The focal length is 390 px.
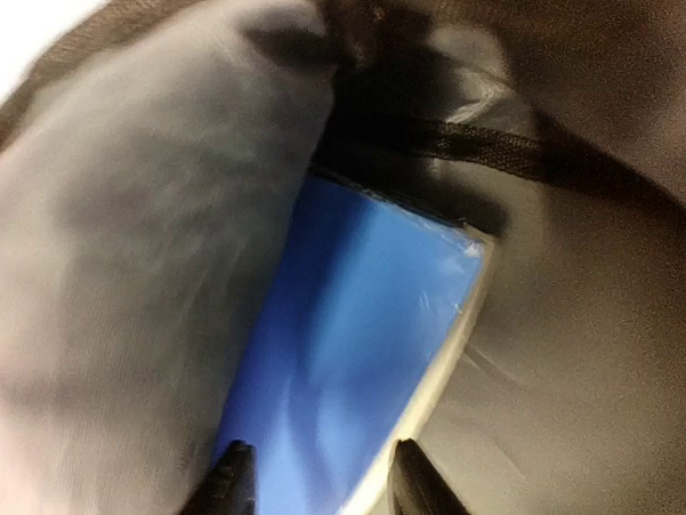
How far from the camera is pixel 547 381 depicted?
0.105 metres

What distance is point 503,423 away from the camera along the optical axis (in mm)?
113

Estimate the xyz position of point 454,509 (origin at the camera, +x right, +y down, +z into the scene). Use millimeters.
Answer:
(21, 46, 60)

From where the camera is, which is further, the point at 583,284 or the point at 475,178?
the point at 475,178

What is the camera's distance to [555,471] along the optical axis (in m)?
0.099

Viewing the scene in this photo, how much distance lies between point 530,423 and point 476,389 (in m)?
0.021

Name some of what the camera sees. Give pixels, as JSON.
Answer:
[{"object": "blue book", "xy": [358, 326]}]

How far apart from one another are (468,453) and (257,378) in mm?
76

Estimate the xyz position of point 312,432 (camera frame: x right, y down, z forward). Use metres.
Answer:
(-0.009, 0.051, 0.106)

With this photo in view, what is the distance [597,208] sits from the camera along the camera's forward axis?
3.82 inches

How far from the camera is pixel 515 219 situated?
0.115m

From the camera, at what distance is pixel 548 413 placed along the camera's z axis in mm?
103

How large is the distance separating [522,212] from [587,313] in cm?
3.7

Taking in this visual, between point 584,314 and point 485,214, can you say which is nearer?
point 584,314

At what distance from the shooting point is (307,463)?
0.109m

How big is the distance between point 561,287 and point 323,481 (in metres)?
0.094

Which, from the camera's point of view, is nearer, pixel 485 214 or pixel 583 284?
pixel 583 284

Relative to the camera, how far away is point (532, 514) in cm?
10.1
